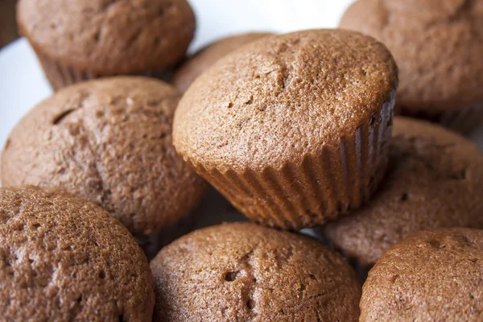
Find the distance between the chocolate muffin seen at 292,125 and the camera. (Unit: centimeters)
The depth is 21.1 cm.
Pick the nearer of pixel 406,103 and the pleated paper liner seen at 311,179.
It's the pleated paper liner seen at 311,179.
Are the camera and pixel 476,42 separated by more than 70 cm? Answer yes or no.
no
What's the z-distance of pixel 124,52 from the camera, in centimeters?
Looks like 29.8 cm.
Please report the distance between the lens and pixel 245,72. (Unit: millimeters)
It's 223 mm away.
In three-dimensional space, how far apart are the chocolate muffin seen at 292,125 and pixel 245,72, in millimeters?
That's roughly 25 mm.
